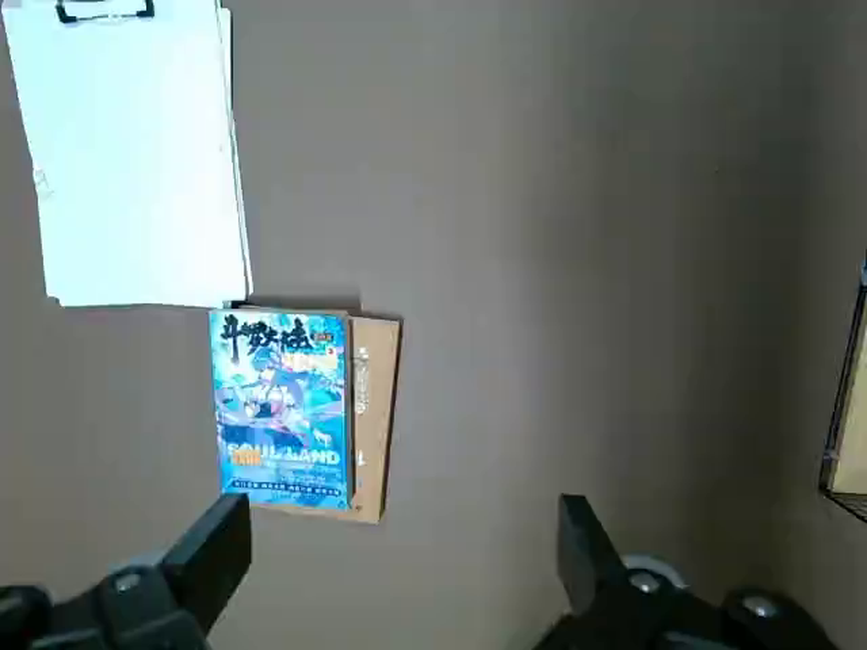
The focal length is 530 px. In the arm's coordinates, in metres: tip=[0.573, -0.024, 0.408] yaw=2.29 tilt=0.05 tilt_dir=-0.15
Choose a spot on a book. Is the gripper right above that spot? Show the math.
Book: pixel (281, 369)
Spot straight below the gripper: (449, 319)
Offset right in the image ≈ -0.171 m
Offset up in the image ≈ -0.047 m
Image right, in the arm's axes = (cos(yaw), sin(yaw)) = (cos(2.29), sin(2.29)) = (-0.659, 0.752)
Image up, in the arm's axes = (-sin(yaw), cos(yaw)) = (-0.752, -0.659)
Move = offset right × image right + offset up × image up = -0.171 × (-0.659, 0.752) + (-0.047) × (-0.752, -0.659) = (0.148, -0.098) m
Goal = tip + move = (0.573, -0.024) + (0.148, -0.098) = (0.721, -0.122) m
Distance to move = √(0.148² + (-0.098)²) = 0.178 m
Lined up (within 0.02 m)? 0.178 ≥ 0.02, so no
